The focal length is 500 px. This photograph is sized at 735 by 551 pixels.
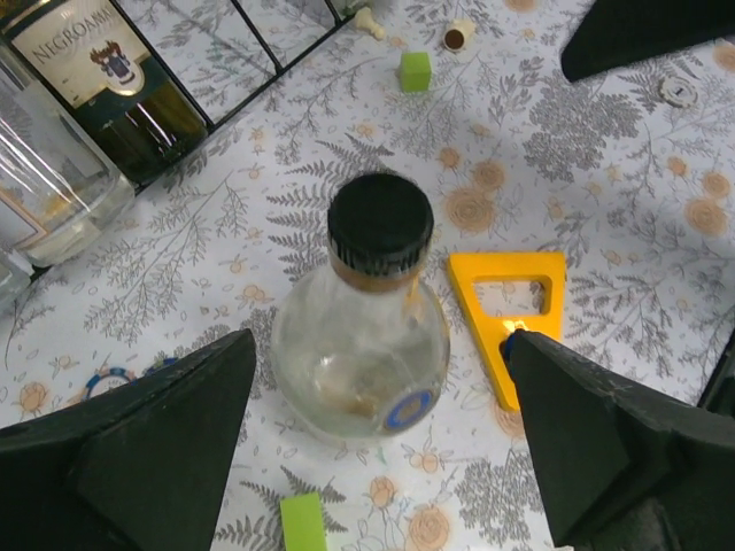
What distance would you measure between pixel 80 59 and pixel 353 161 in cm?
21.1

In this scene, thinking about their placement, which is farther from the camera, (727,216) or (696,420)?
(727,216)

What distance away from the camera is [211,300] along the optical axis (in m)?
0.39

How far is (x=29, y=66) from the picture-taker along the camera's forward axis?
1.078 ft

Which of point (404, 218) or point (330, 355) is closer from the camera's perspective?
point (404, 218)

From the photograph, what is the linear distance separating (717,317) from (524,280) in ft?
0.55

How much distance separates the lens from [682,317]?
0.40m

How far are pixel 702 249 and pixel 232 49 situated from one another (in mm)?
474

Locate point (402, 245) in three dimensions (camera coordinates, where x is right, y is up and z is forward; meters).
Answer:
(0.009, 0.008, 0.127)

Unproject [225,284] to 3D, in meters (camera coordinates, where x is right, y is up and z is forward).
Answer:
(-0.110, -0.007, 0.390)

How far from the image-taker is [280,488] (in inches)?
13.16

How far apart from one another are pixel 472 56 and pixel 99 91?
0.34m

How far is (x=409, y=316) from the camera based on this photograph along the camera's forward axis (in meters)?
0.18

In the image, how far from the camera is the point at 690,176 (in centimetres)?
45.3

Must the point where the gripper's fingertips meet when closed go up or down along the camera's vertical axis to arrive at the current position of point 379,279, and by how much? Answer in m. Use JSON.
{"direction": "up", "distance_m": 0.019}

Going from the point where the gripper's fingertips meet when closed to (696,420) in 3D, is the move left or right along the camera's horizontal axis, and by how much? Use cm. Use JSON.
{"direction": "right", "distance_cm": 5.0}

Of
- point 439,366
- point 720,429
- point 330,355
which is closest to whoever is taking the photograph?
point 720,429

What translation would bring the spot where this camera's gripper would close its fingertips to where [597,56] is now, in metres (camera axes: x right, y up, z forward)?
(0.077, 0.097, 0.021)

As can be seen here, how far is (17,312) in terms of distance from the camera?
0.38 m

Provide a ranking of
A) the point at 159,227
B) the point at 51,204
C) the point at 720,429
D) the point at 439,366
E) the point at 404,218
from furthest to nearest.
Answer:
the point at 159,227, the point at 51,204, the point at 439,366, the point at 404,218, the point at 720,429

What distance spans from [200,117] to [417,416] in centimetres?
29.4

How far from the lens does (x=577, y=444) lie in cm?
9.9

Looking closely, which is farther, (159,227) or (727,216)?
(727,216)

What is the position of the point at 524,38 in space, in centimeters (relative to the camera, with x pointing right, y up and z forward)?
(16.5, 24.9, 51.2)

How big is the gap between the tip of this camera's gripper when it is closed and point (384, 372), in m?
0.05

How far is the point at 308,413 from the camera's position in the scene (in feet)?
0.74

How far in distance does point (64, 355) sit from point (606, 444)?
382mm
